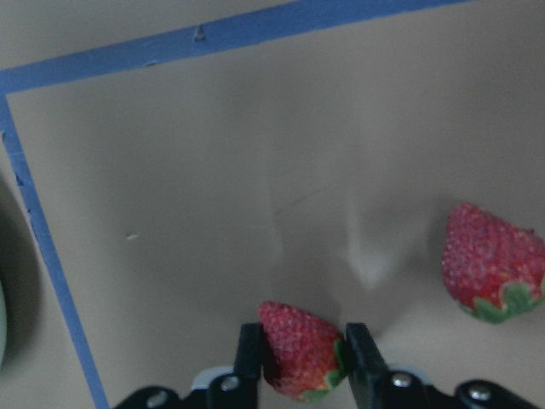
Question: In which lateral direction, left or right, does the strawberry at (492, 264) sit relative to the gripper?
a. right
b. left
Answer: a. right

